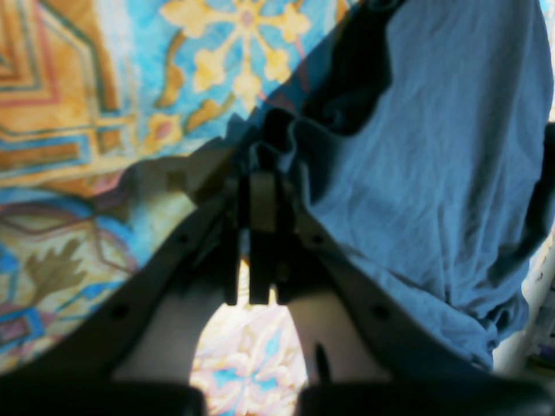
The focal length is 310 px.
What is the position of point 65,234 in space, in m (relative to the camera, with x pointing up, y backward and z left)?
(-0.008, -0.092, 0.065)

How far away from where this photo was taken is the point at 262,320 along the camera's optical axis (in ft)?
0.548

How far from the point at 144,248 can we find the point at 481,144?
249 millimetres

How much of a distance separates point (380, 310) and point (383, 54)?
0.424ft

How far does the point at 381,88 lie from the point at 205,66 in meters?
0.082

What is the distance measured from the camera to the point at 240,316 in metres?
0.154

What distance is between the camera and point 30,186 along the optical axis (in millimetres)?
83

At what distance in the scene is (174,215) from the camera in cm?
11.5

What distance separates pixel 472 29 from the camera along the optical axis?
7.61 inches

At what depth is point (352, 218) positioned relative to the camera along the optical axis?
6.64 inches

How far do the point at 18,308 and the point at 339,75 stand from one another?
0.152 meters

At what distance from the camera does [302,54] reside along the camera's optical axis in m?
0.133

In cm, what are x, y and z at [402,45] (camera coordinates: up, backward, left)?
(7.7, -15.3, -5.9)

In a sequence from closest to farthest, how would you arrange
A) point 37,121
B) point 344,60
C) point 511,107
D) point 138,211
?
point 37,121 → point 138,211 → point 344,60 → point 511,107

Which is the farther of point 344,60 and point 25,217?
point 344,60

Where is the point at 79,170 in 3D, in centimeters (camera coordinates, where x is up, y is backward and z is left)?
(1.1, -9.0, 5.9)

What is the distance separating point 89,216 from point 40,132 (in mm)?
28

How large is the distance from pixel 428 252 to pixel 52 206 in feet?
0.761

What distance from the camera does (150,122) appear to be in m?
0.099

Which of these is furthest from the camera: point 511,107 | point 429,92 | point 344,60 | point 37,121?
point 511,107

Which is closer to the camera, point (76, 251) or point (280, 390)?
point (76, 251)

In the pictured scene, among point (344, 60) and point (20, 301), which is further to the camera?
point (344, 60)

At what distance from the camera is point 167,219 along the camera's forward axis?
0.372ft
